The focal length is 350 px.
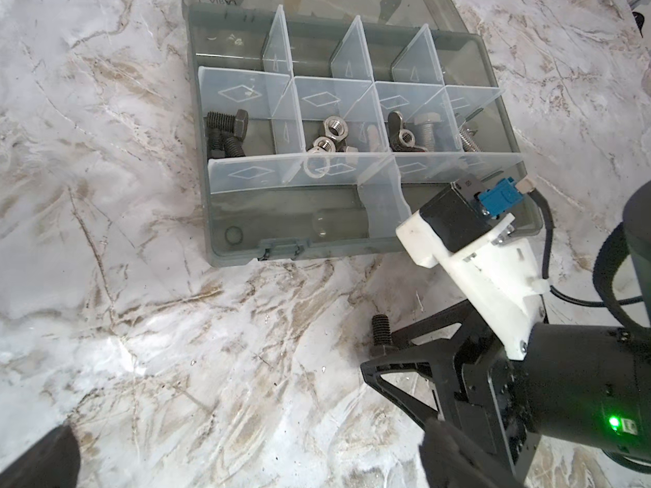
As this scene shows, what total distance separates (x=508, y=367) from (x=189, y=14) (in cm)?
31.2

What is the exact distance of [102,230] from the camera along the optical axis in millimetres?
233

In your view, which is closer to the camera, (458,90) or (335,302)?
(335,302)

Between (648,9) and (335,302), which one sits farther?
(648,9)

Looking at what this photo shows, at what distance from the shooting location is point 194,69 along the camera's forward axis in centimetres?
24.3

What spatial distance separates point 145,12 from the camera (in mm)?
293

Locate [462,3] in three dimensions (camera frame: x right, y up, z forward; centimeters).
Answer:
(16.3, 28.4, 48.5)

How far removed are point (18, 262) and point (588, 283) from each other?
21.07 inches

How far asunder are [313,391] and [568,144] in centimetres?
42.5

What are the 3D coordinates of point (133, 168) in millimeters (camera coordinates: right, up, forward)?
(-154, 57, 254)

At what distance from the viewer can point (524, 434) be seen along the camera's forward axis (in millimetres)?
214

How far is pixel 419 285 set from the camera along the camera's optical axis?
0.344 metres

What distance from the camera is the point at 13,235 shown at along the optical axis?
0.206 meters

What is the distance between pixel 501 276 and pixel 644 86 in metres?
0.551

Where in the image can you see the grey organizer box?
(246,250)

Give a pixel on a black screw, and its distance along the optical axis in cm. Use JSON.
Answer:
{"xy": [381, 333], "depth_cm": 29.9}

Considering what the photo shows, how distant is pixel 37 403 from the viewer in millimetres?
191

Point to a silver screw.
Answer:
(470,139)

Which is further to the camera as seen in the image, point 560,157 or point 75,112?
point 560,157

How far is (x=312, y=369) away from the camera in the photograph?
10.97 inches
